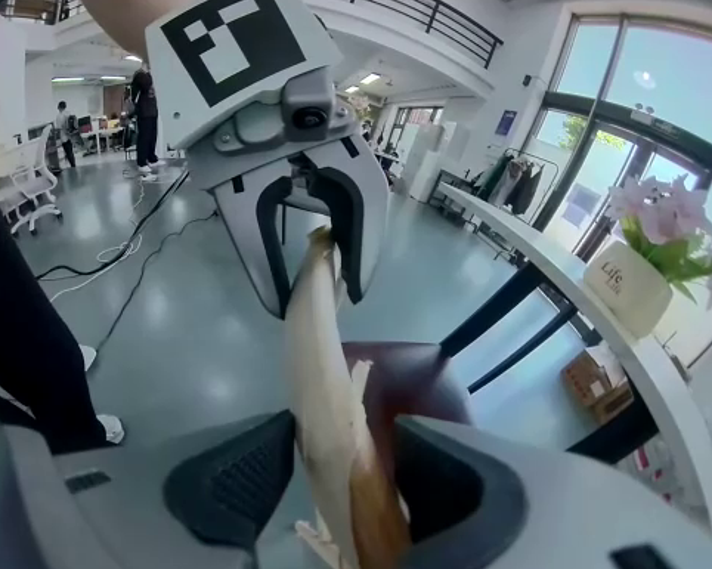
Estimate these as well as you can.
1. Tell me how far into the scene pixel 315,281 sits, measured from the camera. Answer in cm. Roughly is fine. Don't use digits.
thirteen centimetres
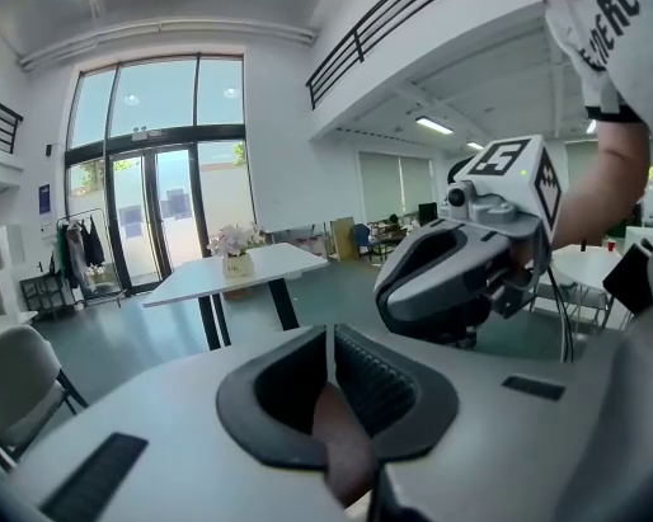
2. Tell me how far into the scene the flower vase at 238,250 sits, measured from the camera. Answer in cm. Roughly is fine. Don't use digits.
sixty-seven centimetres
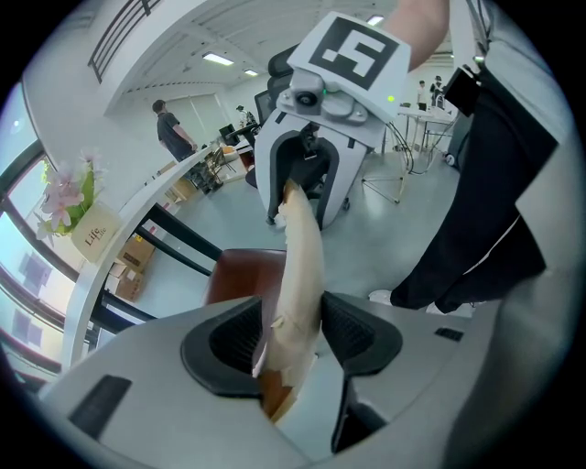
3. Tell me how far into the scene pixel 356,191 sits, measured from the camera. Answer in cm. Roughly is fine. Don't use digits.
one hundred thirteen centimetres
